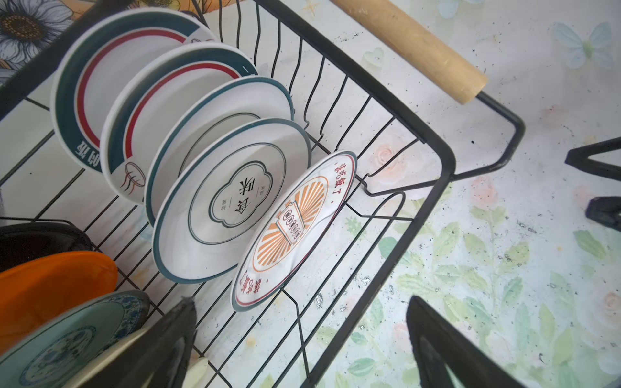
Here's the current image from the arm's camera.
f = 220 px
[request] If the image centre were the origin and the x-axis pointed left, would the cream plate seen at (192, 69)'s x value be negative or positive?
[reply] Positive.
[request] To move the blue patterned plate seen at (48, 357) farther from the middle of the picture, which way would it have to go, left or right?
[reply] Left.
